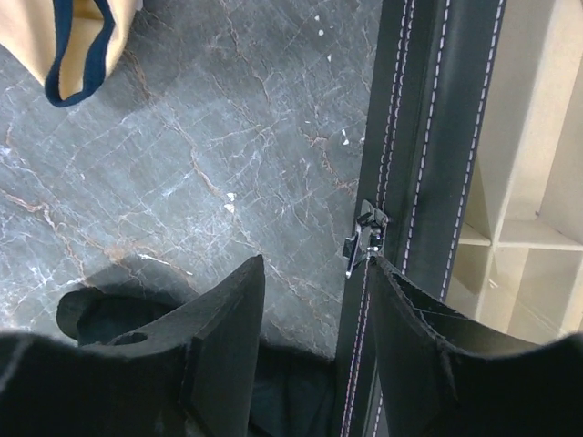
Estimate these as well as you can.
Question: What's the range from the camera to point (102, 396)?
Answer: 4.6cm.

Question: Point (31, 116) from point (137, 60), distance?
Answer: 6.4cm.

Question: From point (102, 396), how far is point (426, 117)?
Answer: 14.3cm.

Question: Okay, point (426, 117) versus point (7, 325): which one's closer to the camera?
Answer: Point (426, 117).

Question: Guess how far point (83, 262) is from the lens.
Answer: 24.3cm.

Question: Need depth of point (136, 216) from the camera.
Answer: 23.6cm.

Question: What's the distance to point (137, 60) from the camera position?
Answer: 21.2cm.

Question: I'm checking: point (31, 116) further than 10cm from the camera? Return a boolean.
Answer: True

